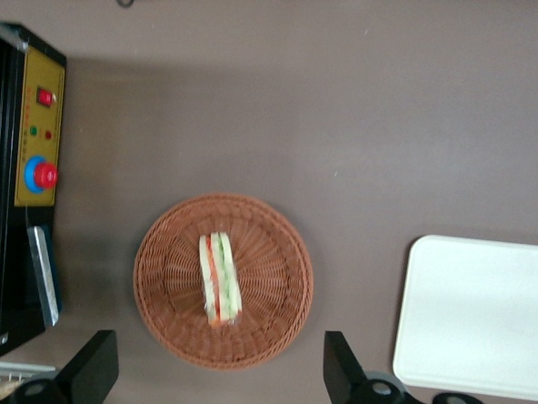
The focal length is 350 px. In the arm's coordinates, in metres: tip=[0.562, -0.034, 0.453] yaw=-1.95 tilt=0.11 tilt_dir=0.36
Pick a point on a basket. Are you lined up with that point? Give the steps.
Basket: pixel (270, 254)
Where the gripper would land: (260, 232)
Error right in the picture ≈ 0.015 m
Error up in the picture ≈ -0.038 m
Picture right, in the arm's axes = (cos(yaw), sin(yaw)) = (cos(-1.95), sin(-1.95)) = (-0.370, -0.929)
Picture up, in the arm's axes = (-sin(yaw), cos(yaw)) = (0.929, -0.370)
Move = error right · picture right + error up · picture up = 0.015 · (-0.370, -0.929) + (-0.038) · (0.929, -0.370) = (-0.041, 0.000) m
New position = tip + move = (0.562, -0.034) + (-0.041, 0.000) = (0.521, -0.034) m
Length of the move = √((-0.041)² + 0.000²) = 0.041 m
Lined up (within 0.02 m)? 0.041 ≥ 0.02, so no
